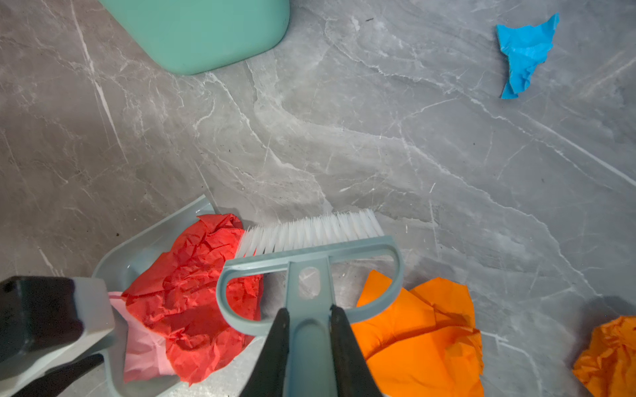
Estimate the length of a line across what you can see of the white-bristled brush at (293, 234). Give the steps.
Real size ≈ 8.7 cm
Edge pixels: (240, 242), (377, 222)
Size in pixels = √((377 − 240)² + (242 − 222)²) = 138 px
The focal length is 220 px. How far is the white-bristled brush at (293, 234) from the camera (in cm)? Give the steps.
Depth = focal length × real size / size in pixels = 220 × 8.7 / 138 = 13.9 cm
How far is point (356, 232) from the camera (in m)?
0.137
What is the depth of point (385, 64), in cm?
26.8
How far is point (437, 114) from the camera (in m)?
0.244
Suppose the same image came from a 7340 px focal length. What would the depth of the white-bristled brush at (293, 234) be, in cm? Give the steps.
Depth = focal length × real size / size in pixels = 7340 × 8.7 / 138 = 462.7 cm
